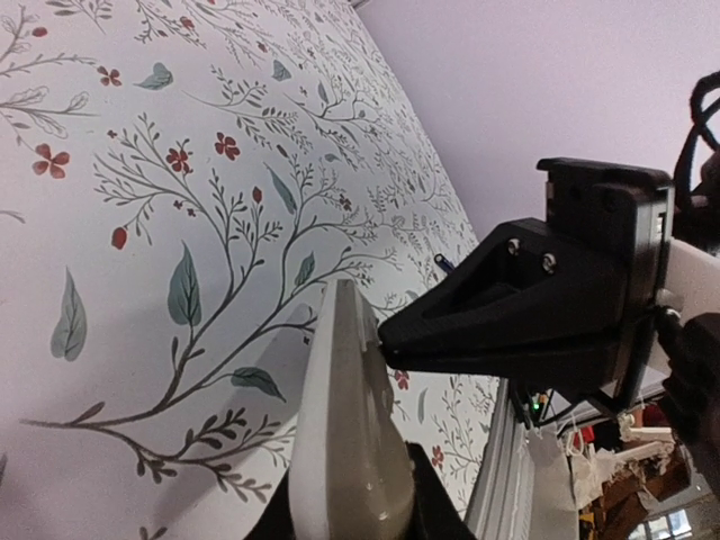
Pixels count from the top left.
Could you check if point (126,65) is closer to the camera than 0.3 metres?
yes

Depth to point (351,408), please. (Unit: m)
0.067 metres

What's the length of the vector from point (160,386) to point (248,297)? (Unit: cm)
5.7 centimetres

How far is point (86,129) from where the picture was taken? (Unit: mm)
110 millimetres

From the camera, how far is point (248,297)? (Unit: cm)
15.3 centimetres

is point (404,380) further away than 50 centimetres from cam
no

